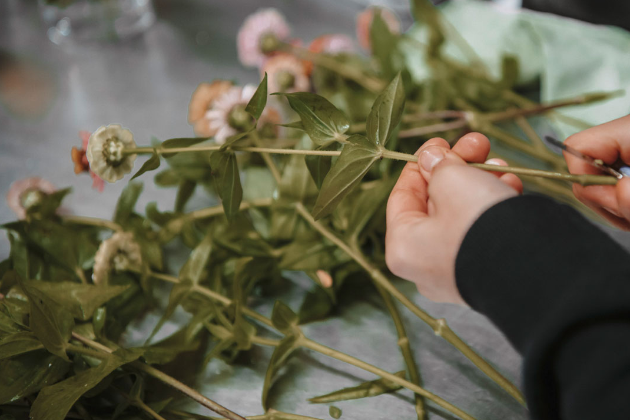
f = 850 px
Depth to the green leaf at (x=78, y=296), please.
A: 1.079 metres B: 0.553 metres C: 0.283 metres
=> B: 0.553 metres
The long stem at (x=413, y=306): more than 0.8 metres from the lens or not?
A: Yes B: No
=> B: No
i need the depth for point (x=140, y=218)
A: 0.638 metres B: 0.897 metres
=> A: 0.638 metres
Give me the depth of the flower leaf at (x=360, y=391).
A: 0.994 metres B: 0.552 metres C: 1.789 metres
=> B: 0.552 metres
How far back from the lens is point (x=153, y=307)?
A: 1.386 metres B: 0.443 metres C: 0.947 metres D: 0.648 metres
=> D: 0.648 metres
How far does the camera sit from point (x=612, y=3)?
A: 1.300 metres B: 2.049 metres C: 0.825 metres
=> C: 0.825 metres
